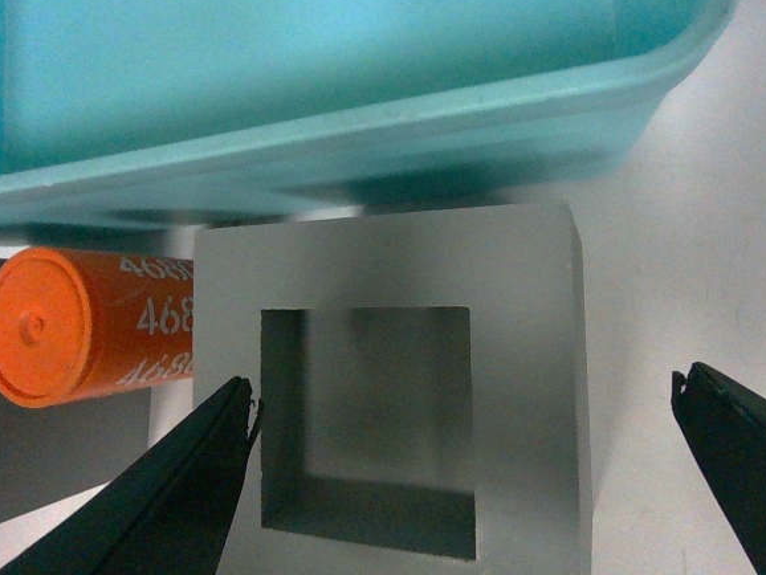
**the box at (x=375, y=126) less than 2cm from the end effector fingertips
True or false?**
False.

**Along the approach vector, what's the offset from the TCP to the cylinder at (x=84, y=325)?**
4.1cm.

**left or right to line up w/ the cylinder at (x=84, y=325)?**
Left.

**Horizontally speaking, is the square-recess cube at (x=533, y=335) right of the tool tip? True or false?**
True.

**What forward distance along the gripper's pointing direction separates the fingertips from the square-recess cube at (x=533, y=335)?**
0.8cm.

